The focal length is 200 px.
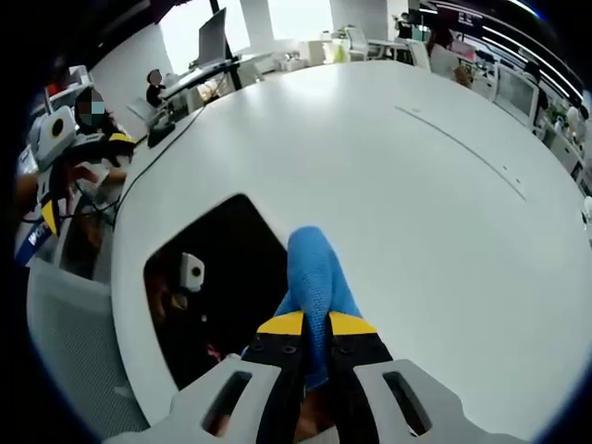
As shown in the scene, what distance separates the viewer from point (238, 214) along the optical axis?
0.189 meters

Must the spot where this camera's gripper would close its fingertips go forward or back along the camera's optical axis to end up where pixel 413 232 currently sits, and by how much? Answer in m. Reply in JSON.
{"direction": "forward", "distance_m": 0.030}

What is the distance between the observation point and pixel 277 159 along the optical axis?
23.6 centimetres

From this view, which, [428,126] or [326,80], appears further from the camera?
[326,80]

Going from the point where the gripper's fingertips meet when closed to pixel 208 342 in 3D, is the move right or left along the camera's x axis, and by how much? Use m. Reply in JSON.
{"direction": "left", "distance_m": 0.090}

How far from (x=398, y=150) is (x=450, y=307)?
0.197 meters

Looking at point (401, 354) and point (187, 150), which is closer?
point (401, 354)

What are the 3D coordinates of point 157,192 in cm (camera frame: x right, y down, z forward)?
(-24.4, -5.6, 25.1)

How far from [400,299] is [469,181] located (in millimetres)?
186

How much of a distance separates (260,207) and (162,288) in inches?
5.38

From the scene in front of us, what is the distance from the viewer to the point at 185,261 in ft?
0.550

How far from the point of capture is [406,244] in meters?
0.153

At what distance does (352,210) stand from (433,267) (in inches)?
3.57

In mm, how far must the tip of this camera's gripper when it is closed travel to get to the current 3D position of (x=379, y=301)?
44

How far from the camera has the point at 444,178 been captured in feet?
0.618

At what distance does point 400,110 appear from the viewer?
291 mm

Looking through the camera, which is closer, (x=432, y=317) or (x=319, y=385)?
(x=319, y=385)

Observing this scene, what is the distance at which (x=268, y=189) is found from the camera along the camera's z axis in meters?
0.209

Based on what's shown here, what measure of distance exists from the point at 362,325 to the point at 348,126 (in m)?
0.272

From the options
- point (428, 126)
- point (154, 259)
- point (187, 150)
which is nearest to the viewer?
point (154, 259)

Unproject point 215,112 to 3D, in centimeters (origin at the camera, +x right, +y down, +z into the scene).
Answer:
(-23.3, -29.5, 40.4)

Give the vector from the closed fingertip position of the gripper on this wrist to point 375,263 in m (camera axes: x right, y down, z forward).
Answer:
(0.044, -0.026, 0.021)

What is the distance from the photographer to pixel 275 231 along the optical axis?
0.176m

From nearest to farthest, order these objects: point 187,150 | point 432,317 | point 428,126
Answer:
point 432,317, point 428,126, point 187,150

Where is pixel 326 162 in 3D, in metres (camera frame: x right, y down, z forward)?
(0.024, -0.076, 0.221)

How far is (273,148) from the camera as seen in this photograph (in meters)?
0.253

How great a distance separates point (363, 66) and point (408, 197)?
0.708m
